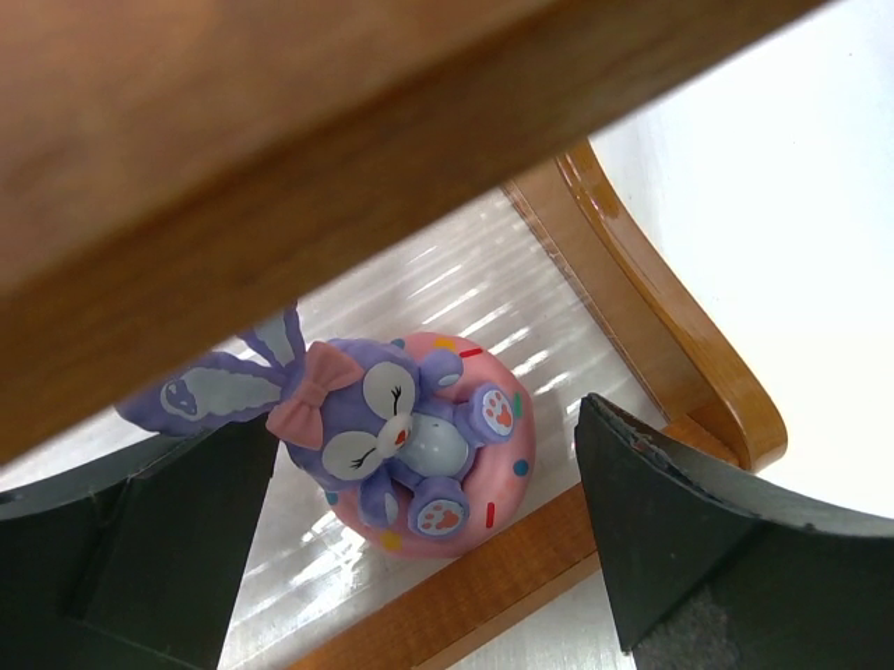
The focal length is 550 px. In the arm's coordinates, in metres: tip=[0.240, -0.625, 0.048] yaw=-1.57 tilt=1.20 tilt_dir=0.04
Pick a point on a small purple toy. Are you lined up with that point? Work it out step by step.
Small purple toy: at (358, 415)
Spot straight below the gripper: (425, 404)
Offset right in the picture ≈ -0.011 m
Offset up in the picture ≈ -0.008 m
Picture right, in the arm's axes = (cos(yaw), sin(yaw)) = (cos(-1.57), sin(-1.57)) = (0.001, -1.000)
Picture up, in the arm's axes = (-sin(yaw), cos(yaw)) = (1.000, 0.001)
Move = offset right × picture right + offset up × picture up = -0.011 × (0.001, -1.000) + (-0.008) × (1.000, 0.001) = (-0.008, 0.011) m
Target = tip + move = (0.240, -0.625) + (-0.008, 0.011) = (0.232, -0.614) m
Distance to move = √((-0.008)² + 0.011²) = 0.014 m
Lined up (within 0.02 m)? 0.014 < 0.02, so yes
